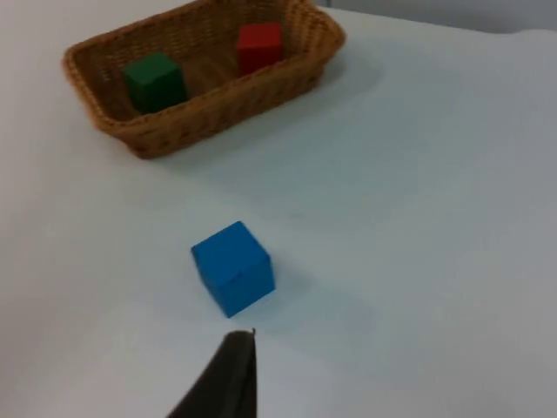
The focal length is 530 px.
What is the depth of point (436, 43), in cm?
68.1
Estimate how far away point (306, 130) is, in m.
0.59
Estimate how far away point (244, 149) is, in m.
0.58
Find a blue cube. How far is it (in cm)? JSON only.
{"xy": [233, 266], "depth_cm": 41.8}
